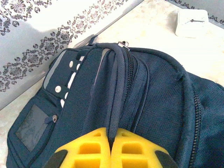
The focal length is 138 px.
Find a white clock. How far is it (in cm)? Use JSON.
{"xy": [191, 22], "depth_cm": 43.5}
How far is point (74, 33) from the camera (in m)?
0.447
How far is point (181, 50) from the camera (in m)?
0.435
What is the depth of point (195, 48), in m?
0.431
